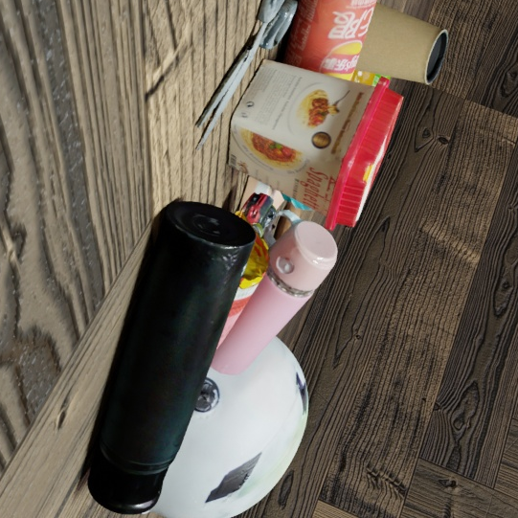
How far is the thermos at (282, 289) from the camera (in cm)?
92.3
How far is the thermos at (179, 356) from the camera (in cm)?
66.9
